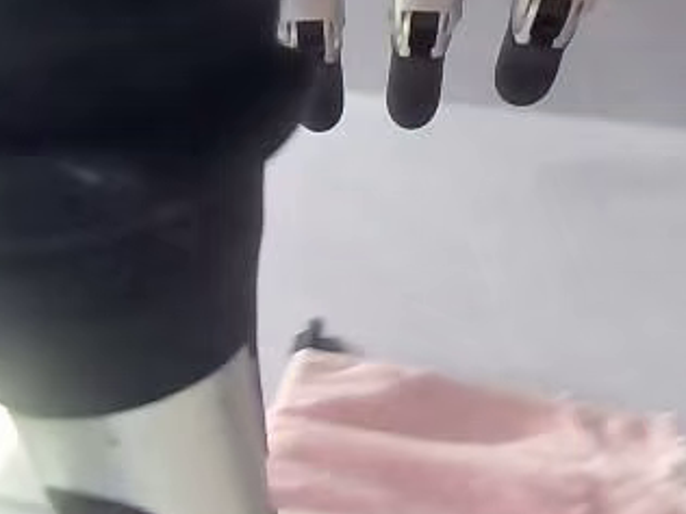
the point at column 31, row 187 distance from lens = 4.6 cm.
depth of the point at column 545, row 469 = 59.6 cm.
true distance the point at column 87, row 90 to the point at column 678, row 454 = 66.9 cm.
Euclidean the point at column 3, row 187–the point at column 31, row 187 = 0.2 cm.
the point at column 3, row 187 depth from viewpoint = 4.6 cm.
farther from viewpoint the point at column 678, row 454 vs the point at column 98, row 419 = The point at column 678, row 454.
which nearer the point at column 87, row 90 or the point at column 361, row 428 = The point at column 87, row 90.
